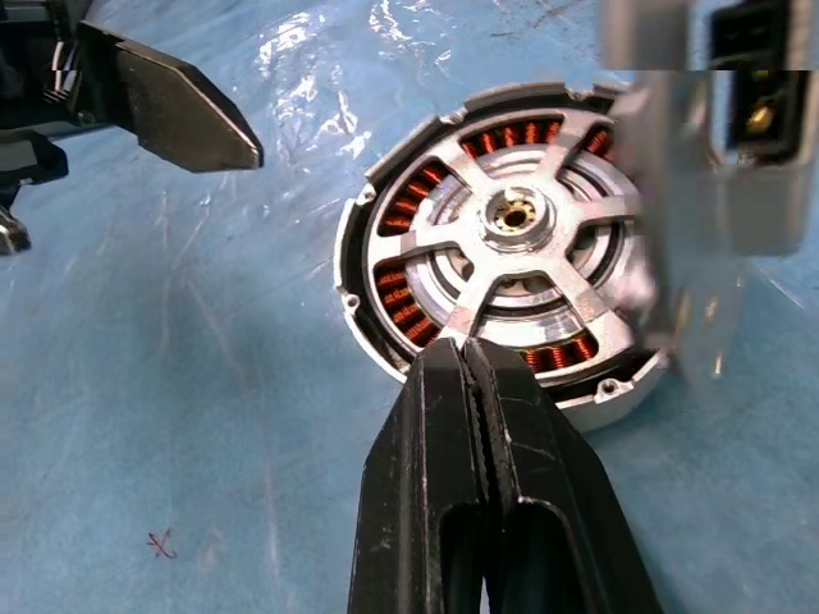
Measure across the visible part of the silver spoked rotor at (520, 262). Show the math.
Actual size ≈ 7.4 cm
Opposite edges: (338, 291), (642, 243)
Apparent size = √((642 − 338)² + (291 − 243)²) = 308 px
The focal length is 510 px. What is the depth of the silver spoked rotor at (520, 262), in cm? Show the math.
Depth = focal length × actual size ÷ apparent size = 510 × 7.4 ÷ 308 = 12.3 cm
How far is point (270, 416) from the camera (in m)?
0.16
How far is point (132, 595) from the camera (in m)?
0.14
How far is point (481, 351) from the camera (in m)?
0.09
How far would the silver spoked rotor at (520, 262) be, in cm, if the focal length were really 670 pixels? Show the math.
Depth = focal length × actual size ÷ apparent size = 670 × 7.4 ÷ 308 = 16.1 cm
